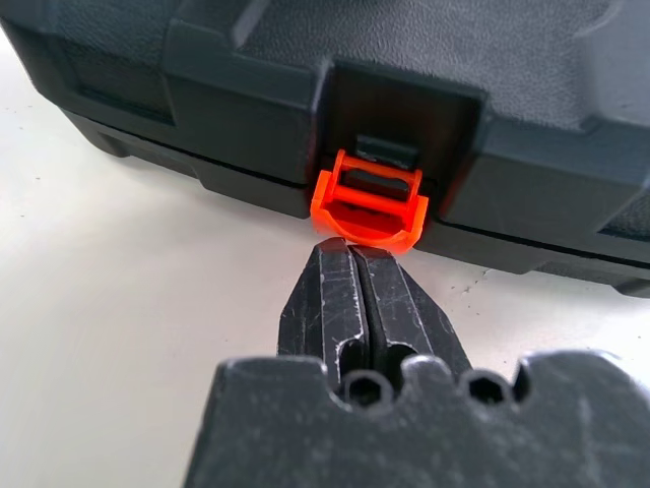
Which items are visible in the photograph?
Black case, orange latch, dark gripper, pale surface

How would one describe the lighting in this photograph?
The scene is brightly lit, with the pale surface appearing nearly white in places.

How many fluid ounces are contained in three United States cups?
Three United States cups contain 24 United States fluid ounces.

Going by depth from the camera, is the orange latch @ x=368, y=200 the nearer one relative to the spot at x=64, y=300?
yes

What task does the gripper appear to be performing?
Possibly operating the latch of a case

